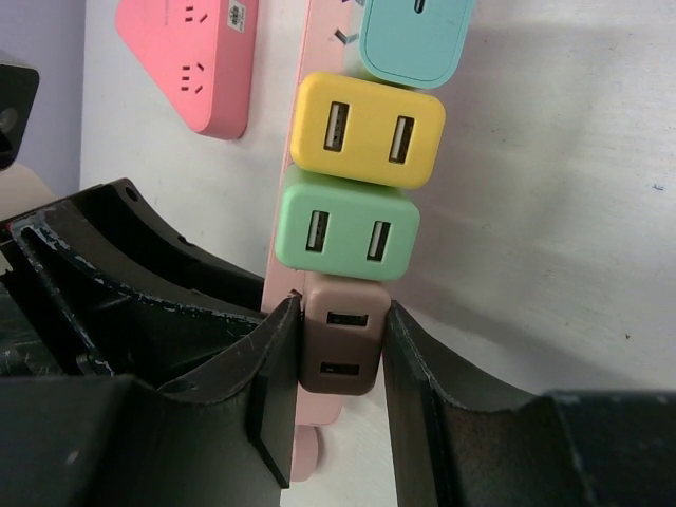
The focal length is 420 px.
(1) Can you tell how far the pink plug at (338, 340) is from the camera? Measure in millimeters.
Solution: 129
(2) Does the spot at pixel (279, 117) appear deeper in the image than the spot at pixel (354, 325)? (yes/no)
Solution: yes
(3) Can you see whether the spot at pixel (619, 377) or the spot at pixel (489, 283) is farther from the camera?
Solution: spot at pixel (489, 283)
